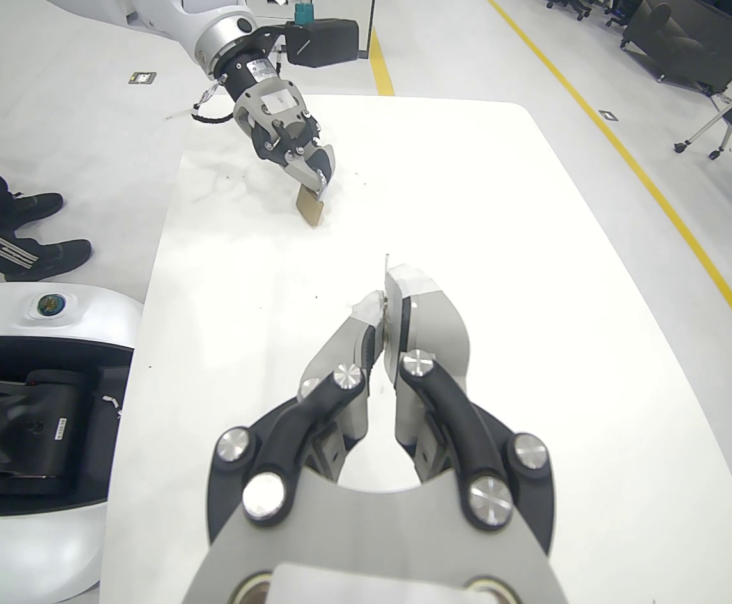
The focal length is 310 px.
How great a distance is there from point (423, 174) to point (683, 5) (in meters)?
4.76

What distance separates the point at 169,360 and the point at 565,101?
3.08 meters

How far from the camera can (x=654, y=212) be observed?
1691 millimetres

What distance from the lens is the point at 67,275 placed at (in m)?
1.00

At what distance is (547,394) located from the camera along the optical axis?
0.30 meters

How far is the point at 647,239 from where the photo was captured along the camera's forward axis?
1570 millimetres

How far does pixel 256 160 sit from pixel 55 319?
515mm

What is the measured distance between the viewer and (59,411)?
584mm

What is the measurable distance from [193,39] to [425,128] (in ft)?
1.17

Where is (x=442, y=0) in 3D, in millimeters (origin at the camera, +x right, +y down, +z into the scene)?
(833, -3237, 2997)

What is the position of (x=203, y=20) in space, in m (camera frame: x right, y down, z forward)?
(-0.155, -0.269, 0.266)

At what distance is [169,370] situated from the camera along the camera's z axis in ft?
0.94

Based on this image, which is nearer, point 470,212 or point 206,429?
point 206,429

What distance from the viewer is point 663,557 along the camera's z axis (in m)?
0.24

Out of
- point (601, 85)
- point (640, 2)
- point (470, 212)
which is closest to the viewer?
point (470, 212)

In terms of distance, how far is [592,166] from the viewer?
6.037 ft

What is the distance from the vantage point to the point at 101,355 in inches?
24.00

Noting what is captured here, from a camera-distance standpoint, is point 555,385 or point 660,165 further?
point 660,165

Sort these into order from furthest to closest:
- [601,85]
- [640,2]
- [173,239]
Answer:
[640,2]
[601,85]
[173,239]

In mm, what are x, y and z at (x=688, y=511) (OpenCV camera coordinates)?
(305, 198, 262)

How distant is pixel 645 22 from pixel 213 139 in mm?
5079

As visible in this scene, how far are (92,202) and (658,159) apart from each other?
132.00 inches

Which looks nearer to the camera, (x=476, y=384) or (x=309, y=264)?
(x=476, y=384)
